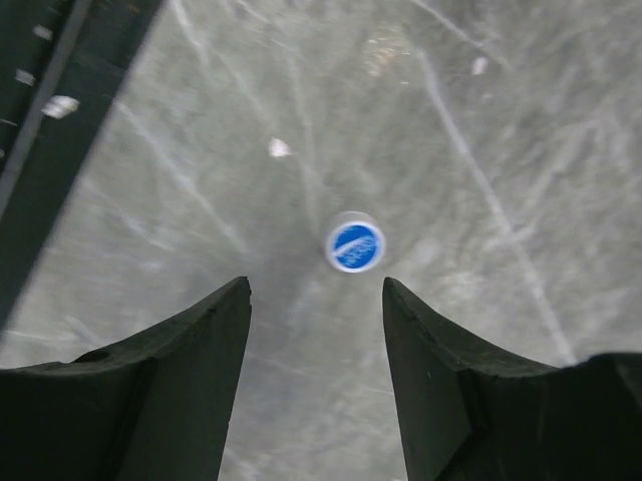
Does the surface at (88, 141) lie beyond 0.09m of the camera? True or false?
true
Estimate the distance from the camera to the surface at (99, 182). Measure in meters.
0.19
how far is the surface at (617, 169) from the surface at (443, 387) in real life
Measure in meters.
0.22
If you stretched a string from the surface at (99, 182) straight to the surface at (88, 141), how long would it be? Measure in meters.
0.02
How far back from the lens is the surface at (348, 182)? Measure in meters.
0.21
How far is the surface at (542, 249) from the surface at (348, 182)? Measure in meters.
0.13
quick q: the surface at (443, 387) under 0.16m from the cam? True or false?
true
